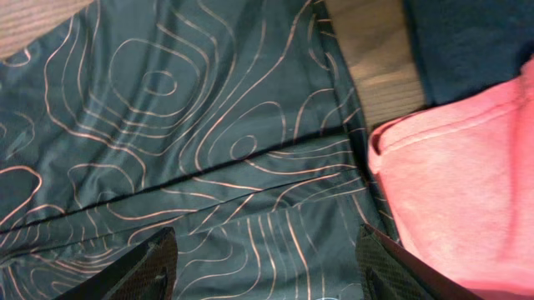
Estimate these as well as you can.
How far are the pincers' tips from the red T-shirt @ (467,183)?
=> 16.3 centimetres
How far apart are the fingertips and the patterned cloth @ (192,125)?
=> 15.8 centimetres
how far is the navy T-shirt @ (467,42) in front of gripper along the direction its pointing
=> 11.0 centimetres
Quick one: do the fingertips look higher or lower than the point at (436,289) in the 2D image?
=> Higher
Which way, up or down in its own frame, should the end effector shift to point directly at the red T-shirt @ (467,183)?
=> Down
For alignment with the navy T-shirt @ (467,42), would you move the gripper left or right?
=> Right
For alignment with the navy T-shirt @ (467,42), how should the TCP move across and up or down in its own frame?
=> 12.7 centimetres right; 6.2 centimetres up
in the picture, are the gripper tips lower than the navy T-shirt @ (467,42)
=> Yes
